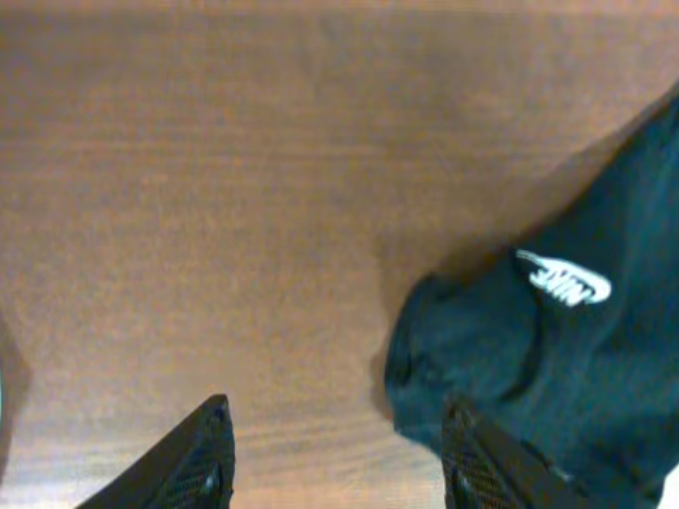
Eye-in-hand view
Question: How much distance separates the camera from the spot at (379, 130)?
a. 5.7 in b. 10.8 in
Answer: b

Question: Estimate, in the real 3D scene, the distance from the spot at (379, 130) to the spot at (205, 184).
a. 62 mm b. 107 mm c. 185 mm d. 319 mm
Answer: b

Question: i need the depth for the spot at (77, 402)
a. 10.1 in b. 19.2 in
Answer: a

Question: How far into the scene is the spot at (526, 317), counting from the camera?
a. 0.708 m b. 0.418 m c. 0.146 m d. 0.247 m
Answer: d

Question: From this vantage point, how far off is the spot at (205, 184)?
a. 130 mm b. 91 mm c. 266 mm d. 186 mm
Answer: c

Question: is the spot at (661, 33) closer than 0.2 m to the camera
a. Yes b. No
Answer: b

